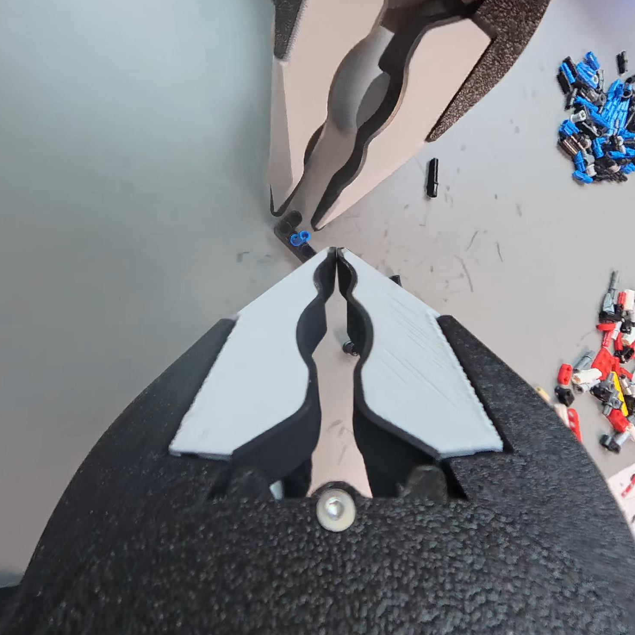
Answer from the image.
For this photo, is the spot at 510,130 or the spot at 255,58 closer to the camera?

The spot at 255,58.

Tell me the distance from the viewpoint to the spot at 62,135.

14cm from the camera.

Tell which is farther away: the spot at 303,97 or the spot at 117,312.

The spot at 117,312 is deeper.

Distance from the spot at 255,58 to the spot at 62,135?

I'd say 9cm.

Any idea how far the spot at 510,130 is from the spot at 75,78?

I'd say 25cm.

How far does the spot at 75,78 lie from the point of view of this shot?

About 14cm from the camera.

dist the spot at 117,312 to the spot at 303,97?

Best guess: 12cm.

